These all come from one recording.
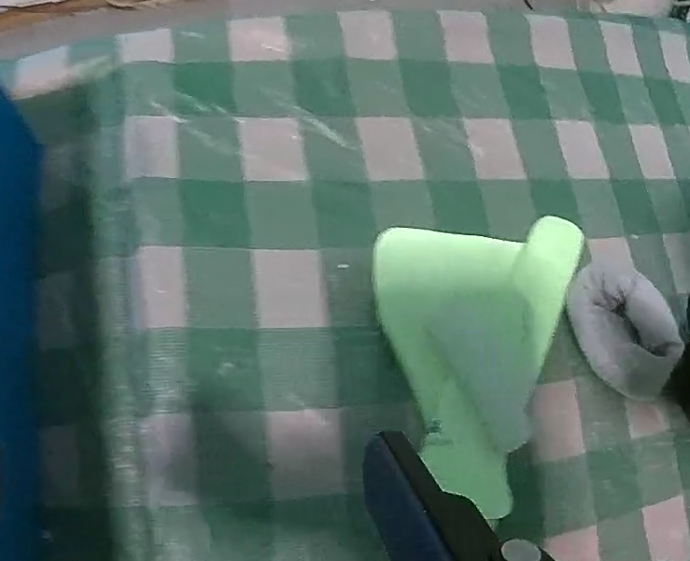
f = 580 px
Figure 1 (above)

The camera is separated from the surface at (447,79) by 0.302 m.
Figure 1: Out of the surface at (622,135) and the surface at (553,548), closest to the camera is the surface at (553,548).
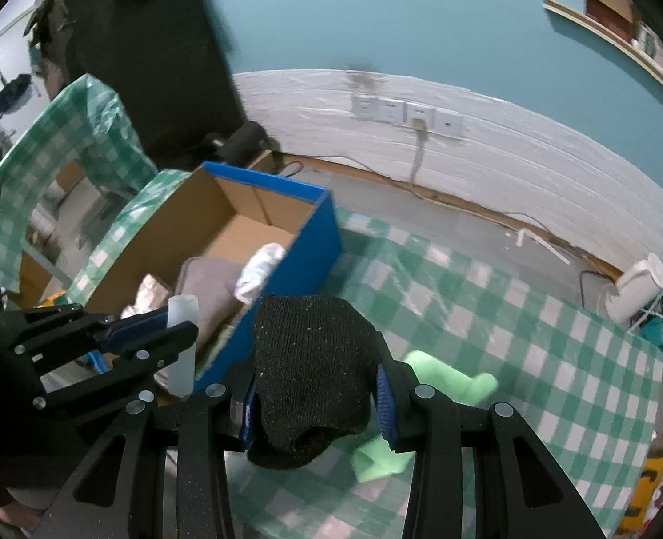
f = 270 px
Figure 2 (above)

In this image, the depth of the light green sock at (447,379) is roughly 0.271 m.
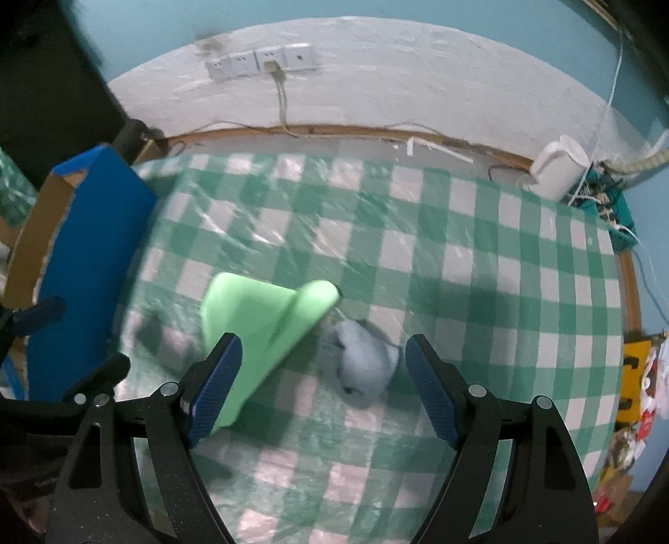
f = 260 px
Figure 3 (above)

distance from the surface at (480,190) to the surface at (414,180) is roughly 0.075 m
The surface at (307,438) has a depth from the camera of 0.180 m.
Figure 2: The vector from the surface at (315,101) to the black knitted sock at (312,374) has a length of 0.944 m.
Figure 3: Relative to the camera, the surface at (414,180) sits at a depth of 0.235 m.
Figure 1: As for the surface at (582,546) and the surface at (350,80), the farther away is the surface at (350,80).
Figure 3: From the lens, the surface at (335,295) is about 0.216 m away.
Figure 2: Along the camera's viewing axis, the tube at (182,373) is 0.167 m out.
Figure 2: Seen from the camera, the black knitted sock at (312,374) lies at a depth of 0.086 m.
